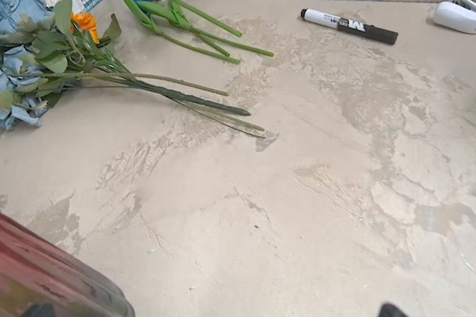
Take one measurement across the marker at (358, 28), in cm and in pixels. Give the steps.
Real size ≈ 14.3 cm
Edge pixels: (300, 13), (396, 39)
Size in the image = √((396 - 300)² + (39 - 13)²) = 99 px
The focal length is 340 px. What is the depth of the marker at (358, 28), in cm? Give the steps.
Depth = focal length · real size / size in the image = 340 · 14.3 / 99 = 49.1 cm
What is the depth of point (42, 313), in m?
0.09
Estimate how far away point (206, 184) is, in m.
0.36
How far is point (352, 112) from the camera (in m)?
0.39
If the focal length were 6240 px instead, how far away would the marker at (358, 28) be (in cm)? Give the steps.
Depth = focal length · real size / size in the image = 6240 · 14.3 / 99 = 901.3 cm
